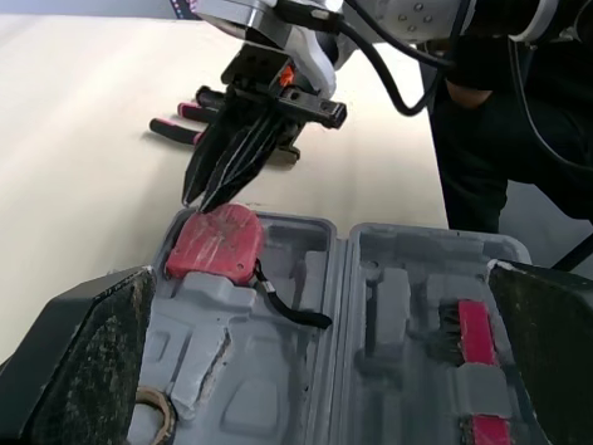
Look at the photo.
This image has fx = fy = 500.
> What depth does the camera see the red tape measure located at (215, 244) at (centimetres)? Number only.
32.5
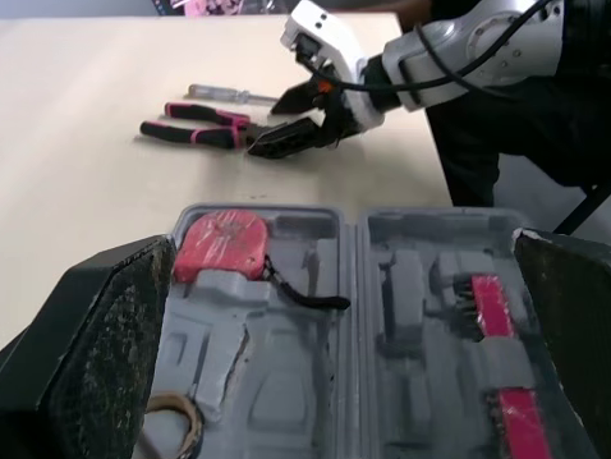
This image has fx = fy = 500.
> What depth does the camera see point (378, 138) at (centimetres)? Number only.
45.0
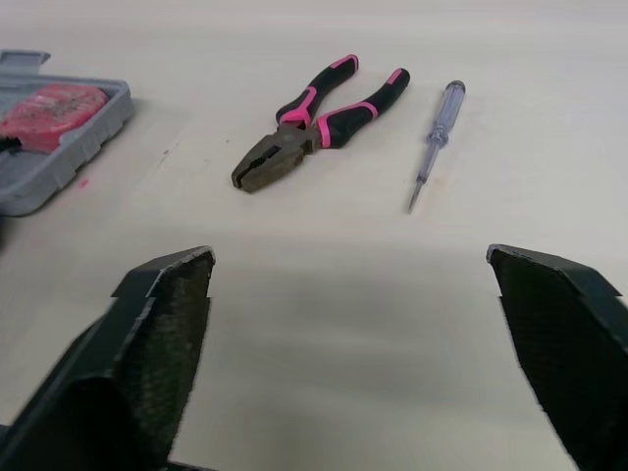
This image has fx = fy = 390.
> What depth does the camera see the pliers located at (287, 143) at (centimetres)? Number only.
21.8
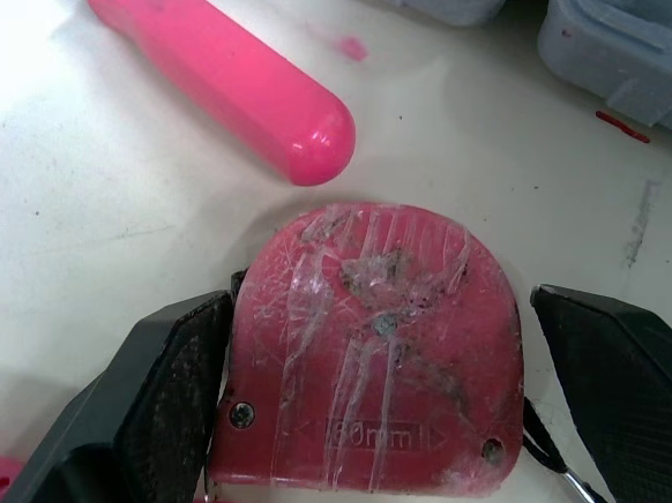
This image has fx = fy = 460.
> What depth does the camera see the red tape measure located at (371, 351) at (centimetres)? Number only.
8.2
